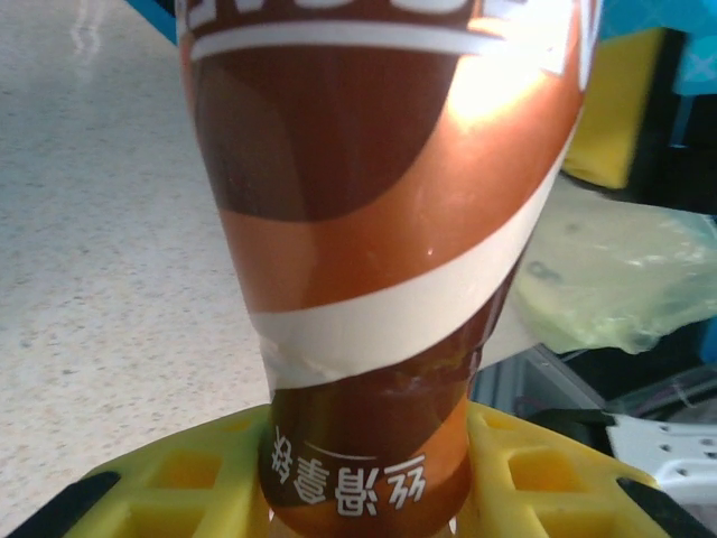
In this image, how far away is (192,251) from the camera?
0.41 meters

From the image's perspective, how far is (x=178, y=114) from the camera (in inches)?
19.74

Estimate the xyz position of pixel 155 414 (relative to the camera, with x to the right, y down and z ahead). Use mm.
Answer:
(-146, 105, 310)

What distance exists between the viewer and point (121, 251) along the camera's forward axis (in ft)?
1.20

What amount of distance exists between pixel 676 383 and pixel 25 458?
29.88 inches

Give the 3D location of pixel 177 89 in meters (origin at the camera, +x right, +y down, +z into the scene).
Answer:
(-0.220, -0.217, 0.525)

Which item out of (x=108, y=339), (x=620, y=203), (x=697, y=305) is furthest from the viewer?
(x=108, y=339)

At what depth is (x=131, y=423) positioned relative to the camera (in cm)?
29.9

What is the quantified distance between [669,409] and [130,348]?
0.70 m

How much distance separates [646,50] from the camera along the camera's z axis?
0.15m

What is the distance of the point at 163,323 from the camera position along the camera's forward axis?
35.2 centimetres

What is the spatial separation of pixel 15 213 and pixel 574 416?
47.9 centimetres

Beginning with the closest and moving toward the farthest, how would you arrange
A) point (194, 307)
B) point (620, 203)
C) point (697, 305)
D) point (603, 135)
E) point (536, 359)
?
point (603, 135)
point (620, 203)
point (697, 305)
point (194, 307)
point (536, 359)

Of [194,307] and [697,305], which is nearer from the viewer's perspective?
[697,305]

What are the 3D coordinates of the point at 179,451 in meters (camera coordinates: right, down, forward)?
(-0.029, 0.029, 0.069)

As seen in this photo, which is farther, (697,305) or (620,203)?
(697,305)

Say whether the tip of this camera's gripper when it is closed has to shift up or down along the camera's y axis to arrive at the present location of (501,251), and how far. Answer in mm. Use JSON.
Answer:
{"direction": "up", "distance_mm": 36}

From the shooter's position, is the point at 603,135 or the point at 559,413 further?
the point at 559,413

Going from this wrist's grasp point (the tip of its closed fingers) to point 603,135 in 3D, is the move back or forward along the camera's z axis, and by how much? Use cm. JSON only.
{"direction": "forward", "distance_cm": 6.5}

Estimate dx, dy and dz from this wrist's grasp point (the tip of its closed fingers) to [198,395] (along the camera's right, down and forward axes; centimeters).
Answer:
(-12.5, 6.4, 24.4)

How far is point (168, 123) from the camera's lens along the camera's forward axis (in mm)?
483

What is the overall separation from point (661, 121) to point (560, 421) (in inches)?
11.18

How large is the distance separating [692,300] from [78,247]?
428 millimetres

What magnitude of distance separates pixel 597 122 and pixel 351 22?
0.485 feet

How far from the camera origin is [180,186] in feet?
1.46

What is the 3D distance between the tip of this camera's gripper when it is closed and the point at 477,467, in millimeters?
32

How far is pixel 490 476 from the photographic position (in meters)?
0.06
